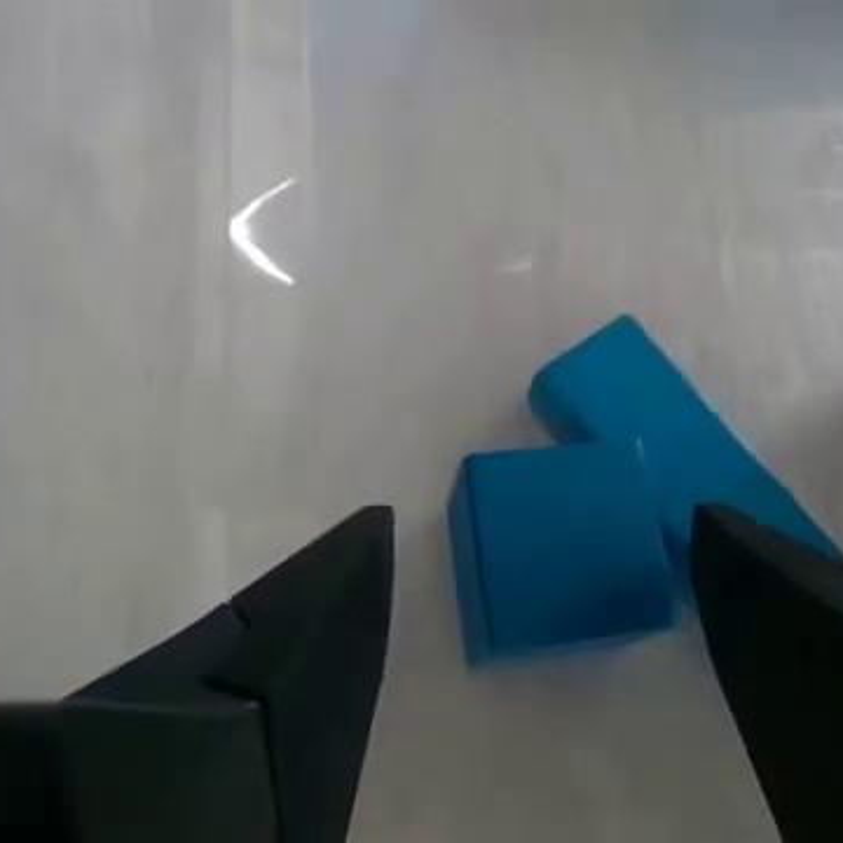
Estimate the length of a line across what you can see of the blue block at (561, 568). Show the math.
True span ~ 2.9 cm
Edge pixels: (544, 451), (573, 648)
Span in the image = sqrt((573 - 544)**2 + (648 - 451)**2) = 199 px
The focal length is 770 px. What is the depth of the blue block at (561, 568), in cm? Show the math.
Distance from the camera = focal length * true span / span in the image = 770 * 2.9 / 199 = 11.2 cm
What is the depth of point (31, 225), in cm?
15.2
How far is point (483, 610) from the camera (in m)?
0.108
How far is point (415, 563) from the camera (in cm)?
13.7
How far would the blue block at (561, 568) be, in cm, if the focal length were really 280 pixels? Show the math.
Distance from the camera = focal length * true span / span in the image = 280 * 2.9 / 199 = 4.1 cm
